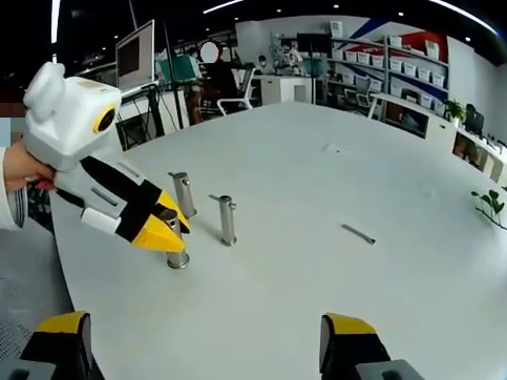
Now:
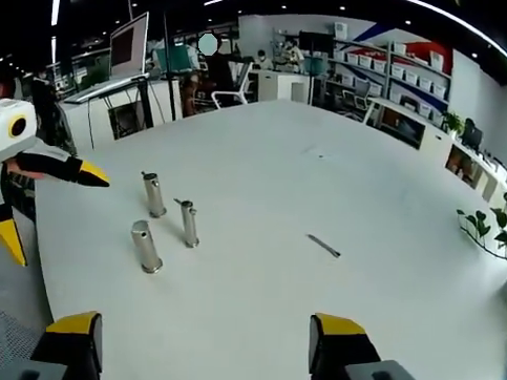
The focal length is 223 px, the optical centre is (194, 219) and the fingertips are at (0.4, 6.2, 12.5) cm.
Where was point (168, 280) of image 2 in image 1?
[200, 277]
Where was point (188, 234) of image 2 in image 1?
[225, 232]
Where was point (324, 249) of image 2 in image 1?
[359, 237]
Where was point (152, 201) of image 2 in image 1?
[182, 200]
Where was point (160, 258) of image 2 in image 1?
[187, 254]
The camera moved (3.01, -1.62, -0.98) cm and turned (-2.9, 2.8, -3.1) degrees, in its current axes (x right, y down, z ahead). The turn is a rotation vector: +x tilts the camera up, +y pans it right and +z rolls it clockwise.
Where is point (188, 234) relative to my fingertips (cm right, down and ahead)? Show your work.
In image 1: (225, 232)
Lens distortion: small
Corrected for the turn = (225, 232) rotated by (2.9, -2.8, 3.1) degrees = (213, 222)
Parallax in x = 213 − 188 = 25 px
Pixels from centre = 213 − 194 = 19 px
Depth = (focal length × move right − pixels from centre × move ahead) ÷ parallax = (223 × 3.01 − 19 × (-0.98)) ÷ 25 = (671.23 − (-18.62)) ÷ 25 = 689.85 ÷ 25 = 27.6 cm
Right of the camera = (x − centre x) × depth ÷ focal length = (188 − 194) × 27.6 ÷ 223 = -0.7 cm
Down from the camera = (y − centre y) × depth ÷ focal length = (234 − 219) × 27.6 ÷ 223 = 1.9 cm
From the fingertips = (right, down, depth) − fingertips = (-0.7, 1.9, 27.6) − (0.4, 6.2, 12.5) = (-1.1, -4.3, 15.1) cm
Would closing now pinch that exact spot? no
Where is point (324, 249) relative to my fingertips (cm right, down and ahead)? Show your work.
In image 1: (359, 237)
Lens distortion: too large to triangulate
Depth ≈ 25.4 cm
Right of the camera ≈ 17.0 cm
Down from the camera ≈ 3.9 cm
From the fingertips = (right, down, depth) − fingertips = (17.0, 3.9, 25.4) − (0.4, 6.2, 12.5) = (16.6, -2.3, 12.9) cm
Would closing now pinch that exact spot? no
